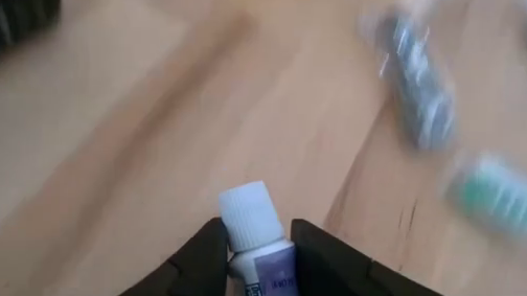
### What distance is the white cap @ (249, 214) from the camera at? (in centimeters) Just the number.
9.7

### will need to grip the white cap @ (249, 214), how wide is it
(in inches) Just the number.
0.6

